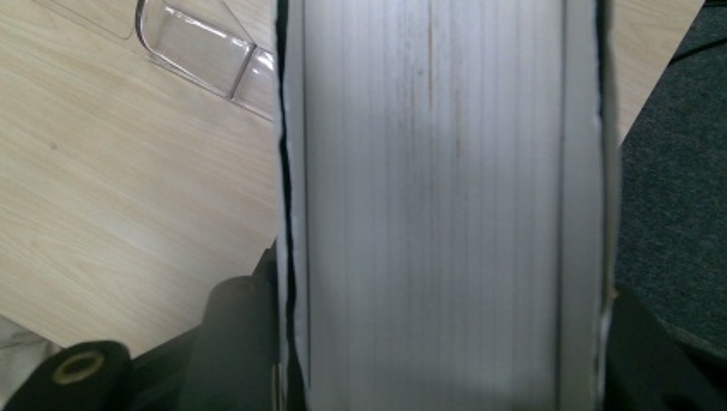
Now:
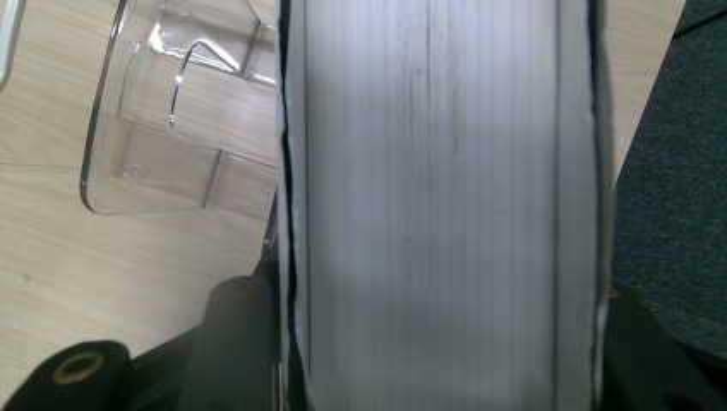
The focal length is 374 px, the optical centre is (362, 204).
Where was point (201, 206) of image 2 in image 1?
[228, 97]
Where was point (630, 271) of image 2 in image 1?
[619, 273]
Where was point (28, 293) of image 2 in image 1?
[52, 161]
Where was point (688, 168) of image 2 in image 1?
[694, 181]
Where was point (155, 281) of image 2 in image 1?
[174, 166]
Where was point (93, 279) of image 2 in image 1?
[115, 156]
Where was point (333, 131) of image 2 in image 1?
moved
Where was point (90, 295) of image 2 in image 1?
[110, 171]
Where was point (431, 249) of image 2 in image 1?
moved
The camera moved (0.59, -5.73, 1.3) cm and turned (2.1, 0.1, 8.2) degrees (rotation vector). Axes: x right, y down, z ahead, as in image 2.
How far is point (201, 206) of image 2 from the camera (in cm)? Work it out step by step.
In image 1: (228, 97)
Lens distortion: small
With the camera's turn undone = (228, 97) rotated by (-2.1, -0.1, -8.2) degrees = (216, 132)
Shift in y = 132 - 206 = -74 px
Pixels from centre = 132 - 204 = -72 px
Depth = (focal length * move down - pixels from centre * move ahead) / shift = (374 * (-5.73) - (-72) * 1.3) / (-74) = (-2143.02 - (-93.6)) / (-74) = -2049.42 / (-74) = 27.7 cm
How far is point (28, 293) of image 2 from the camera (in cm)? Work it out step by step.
In image 1: (52, 161)
Lens distortion: small
With the camera's turn undone = (52, 161) rotated by (-2.1, -0.1, -8.2) degrees = (49, 219)
Shift in y = 219 - 293 = -74 px
Pixels from centre = 219 - 204 = 15 px
Depth = (focal length * move down - pixels from centre * move ahead) / shift = (374 * (-5.73) - 15 * 1.3) / (-74) = (-2143.02 - 19.5) / (-74) = -2162.52 / (-74) = 29.2 cm
